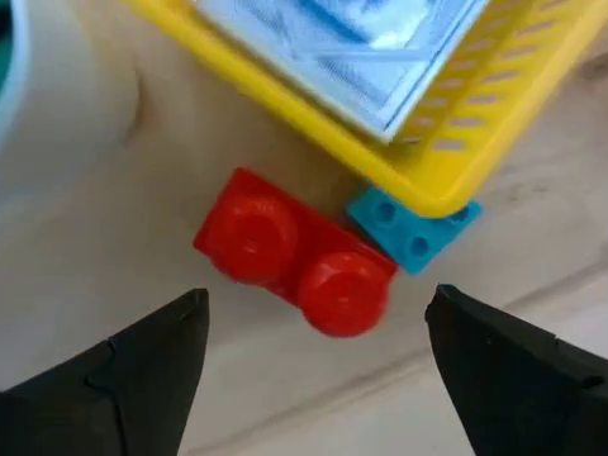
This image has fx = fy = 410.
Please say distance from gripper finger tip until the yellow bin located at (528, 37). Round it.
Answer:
0.08 metres
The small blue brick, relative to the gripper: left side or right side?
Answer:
Right
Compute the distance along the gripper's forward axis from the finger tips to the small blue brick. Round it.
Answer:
0.03 metres
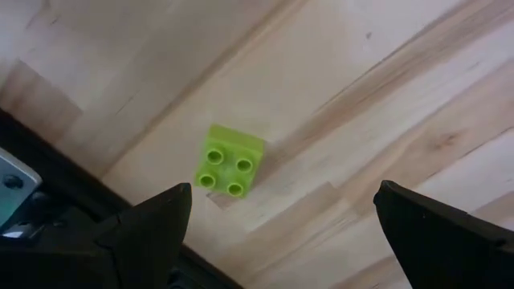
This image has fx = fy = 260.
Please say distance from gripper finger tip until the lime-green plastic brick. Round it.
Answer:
0.04 metres
